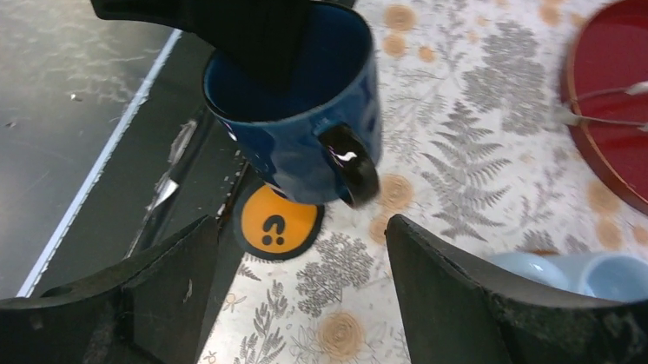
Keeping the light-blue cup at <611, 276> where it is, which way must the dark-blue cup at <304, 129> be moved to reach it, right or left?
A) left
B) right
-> B
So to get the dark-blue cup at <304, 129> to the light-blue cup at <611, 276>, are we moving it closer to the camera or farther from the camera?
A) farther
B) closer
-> A
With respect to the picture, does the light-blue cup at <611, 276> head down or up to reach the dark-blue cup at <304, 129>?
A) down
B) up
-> B
